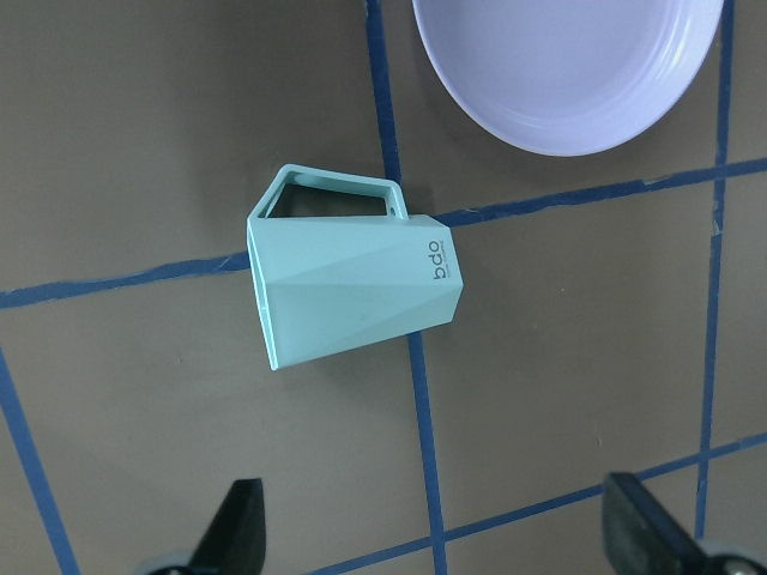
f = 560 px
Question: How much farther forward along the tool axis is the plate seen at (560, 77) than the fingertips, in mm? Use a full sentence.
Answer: In the pointing direction, the distance still to close between the jaws and the plate seen at (560, 77) is 206 millimetres.

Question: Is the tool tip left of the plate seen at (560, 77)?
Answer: yes

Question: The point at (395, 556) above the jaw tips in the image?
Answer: No.

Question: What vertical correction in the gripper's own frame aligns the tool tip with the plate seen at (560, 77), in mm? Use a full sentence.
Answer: The TCP, moving up or down in the gripper's frame to center on the plate seen at (560, 77), needs to go 167 millimetres up.

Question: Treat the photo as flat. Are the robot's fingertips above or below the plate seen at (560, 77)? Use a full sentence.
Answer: The robot's fingertips appear below the plate seen at (560, 77) in the photo.

